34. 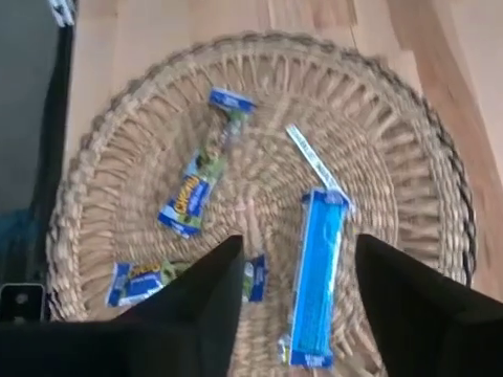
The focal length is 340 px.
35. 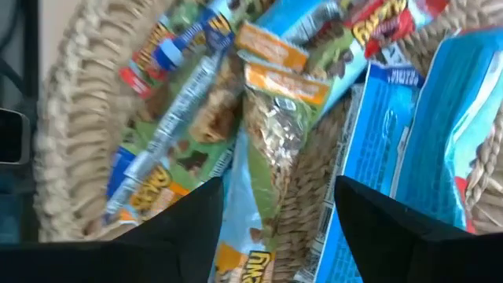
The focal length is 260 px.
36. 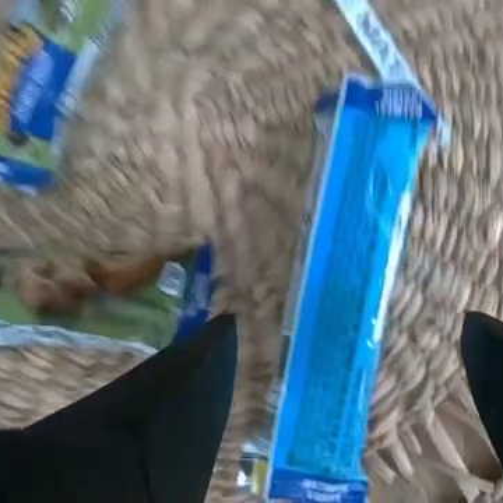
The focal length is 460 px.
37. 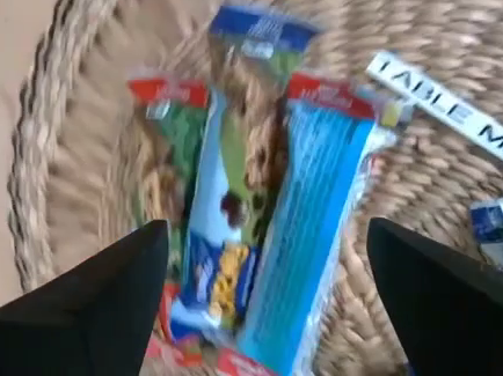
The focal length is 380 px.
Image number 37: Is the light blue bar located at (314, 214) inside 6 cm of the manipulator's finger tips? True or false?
True
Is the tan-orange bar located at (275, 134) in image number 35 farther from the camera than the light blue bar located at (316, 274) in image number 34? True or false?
False
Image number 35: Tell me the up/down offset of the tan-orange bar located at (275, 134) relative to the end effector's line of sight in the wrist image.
Up: 1.7 cm
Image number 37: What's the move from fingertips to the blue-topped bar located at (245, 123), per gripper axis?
Left: 0.7 cm, up: 2.4 cm, forward: 3.7 cm
